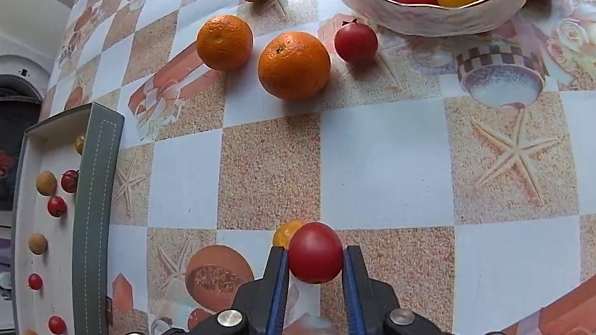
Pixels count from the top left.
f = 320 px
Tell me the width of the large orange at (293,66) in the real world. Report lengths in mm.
37
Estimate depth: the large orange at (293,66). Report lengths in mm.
150
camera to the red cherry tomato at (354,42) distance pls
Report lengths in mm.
153
